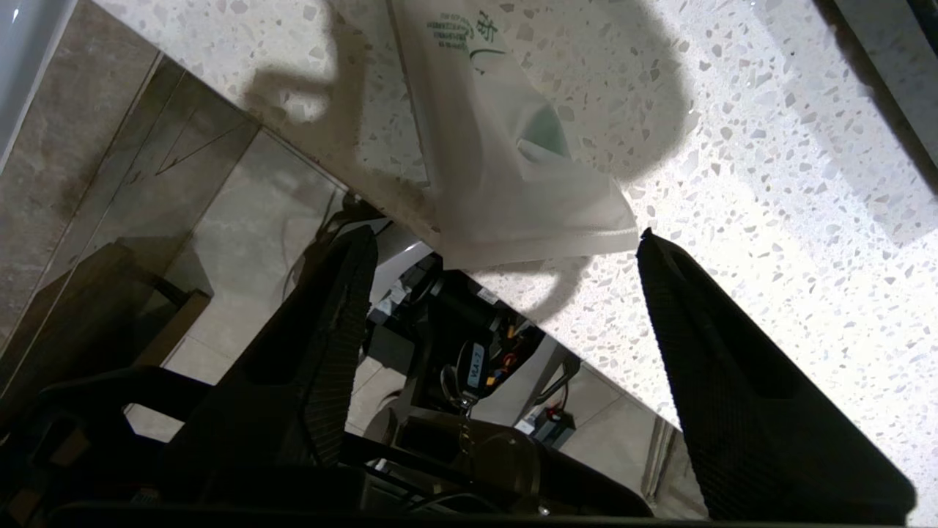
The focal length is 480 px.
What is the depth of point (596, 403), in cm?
146.1
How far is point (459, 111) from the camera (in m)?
0.125
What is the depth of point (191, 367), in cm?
131.9
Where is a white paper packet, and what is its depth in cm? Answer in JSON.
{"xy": [529, 207], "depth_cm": 13.8}
